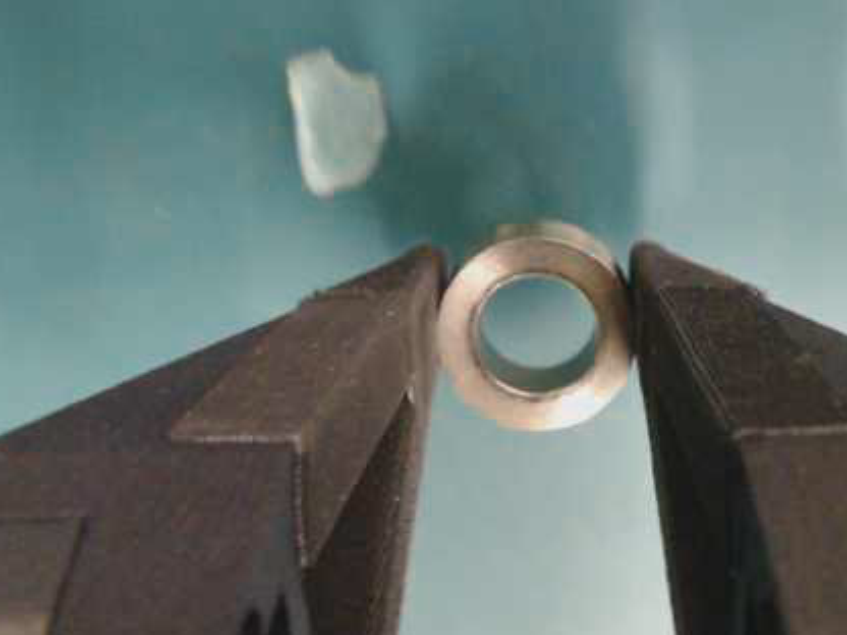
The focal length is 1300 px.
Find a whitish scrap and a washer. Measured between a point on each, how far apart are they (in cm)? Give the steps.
Whitish scrap: at (334, 119), depth ≈ 17.5 cm
Washer: at (540, 408), depth ≈ 16.3 cm
Difference across the image ≈ 4.7 cm
Depth difference = 17.5 - 16.3 = 1.2 cm
Total distance = √(difference across the image² + depth difference²) = √(4.7² + 1.2²) = 4.9 cm
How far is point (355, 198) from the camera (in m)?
0.178
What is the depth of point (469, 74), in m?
0.174
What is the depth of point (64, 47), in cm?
17.2
